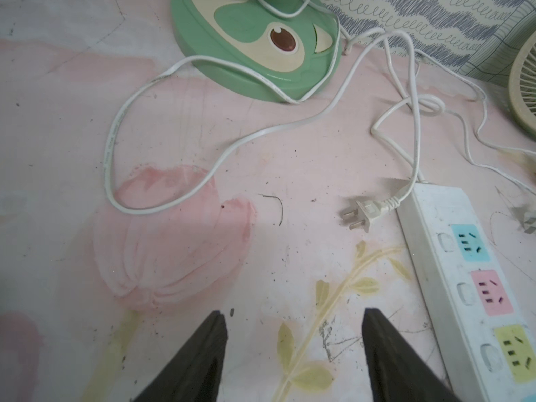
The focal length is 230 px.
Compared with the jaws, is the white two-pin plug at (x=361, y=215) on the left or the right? Right
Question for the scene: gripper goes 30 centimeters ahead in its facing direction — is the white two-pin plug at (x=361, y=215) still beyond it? No
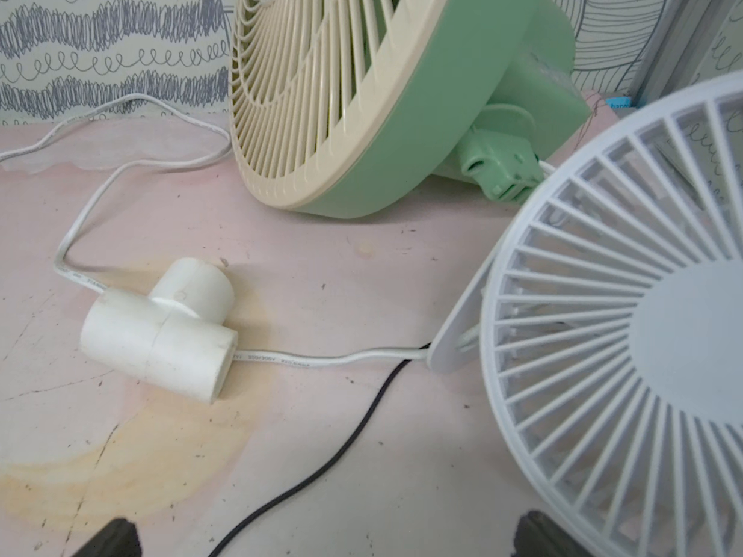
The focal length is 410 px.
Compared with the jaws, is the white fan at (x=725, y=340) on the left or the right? Right
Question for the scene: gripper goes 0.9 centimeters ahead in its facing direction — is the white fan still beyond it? Yes
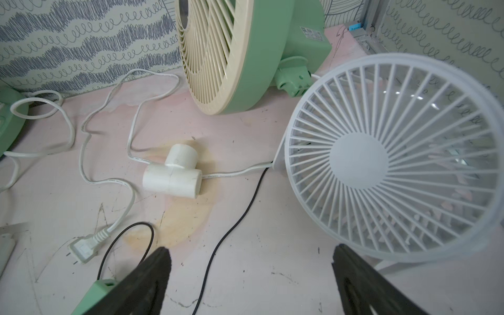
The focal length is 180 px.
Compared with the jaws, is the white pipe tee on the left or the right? Left
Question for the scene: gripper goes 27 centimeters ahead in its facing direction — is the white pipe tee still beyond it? No
